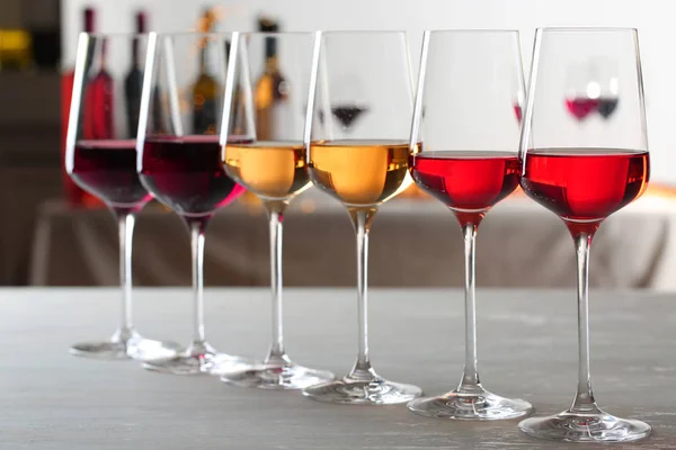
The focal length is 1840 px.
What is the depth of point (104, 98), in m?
1.373
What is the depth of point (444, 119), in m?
1.116
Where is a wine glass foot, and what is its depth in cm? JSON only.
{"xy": [585, 428], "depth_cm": 103.8}
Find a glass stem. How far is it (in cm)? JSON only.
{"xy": [584, 327], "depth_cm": 105.7}
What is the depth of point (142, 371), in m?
1.213
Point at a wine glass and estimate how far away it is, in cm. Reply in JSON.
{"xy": [583, 187], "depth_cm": 106.1}
